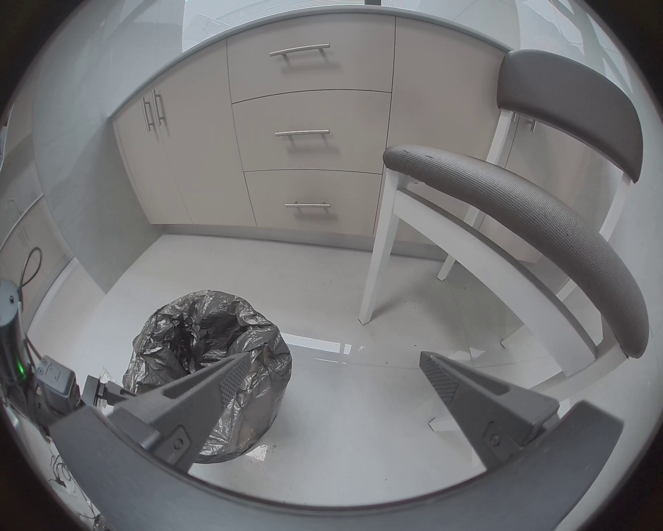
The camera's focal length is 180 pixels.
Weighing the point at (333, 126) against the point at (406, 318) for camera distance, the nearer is the point at (333, 126).
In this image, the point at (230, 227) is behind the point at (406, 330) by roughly 12in.
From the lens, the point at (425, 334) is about 19in away.
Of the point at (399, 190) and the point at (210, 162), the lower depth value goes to the point at (399, 190).
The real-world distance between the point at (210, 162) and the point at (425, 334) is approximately 36in.
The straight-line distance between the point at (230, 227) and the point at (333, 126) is 26in.
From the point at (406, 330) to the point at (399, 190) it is 16in.
